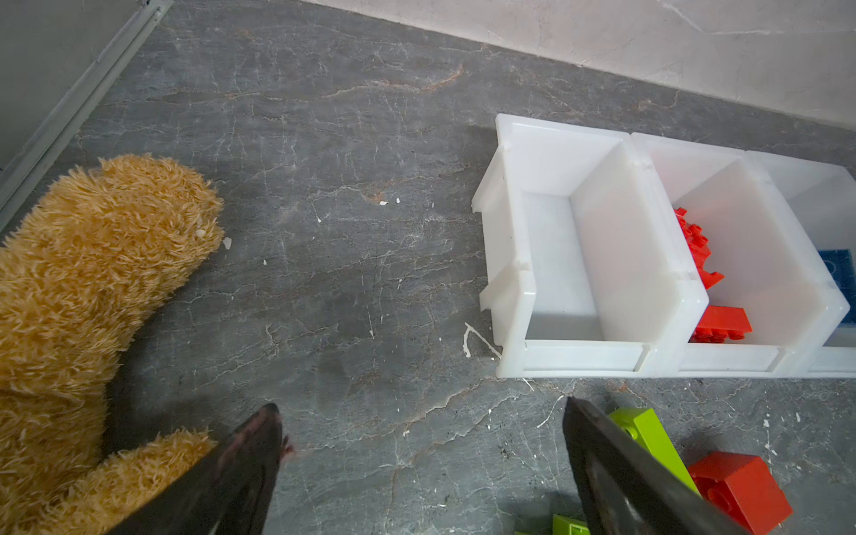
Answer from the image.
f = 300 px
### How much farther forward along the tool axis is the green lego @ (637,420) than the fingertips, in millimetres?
Around 74 millimetres to go.

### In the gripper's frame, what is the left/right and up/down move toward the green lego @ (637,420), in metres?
You'd move 0.146 metres right and 0.100 metres down.

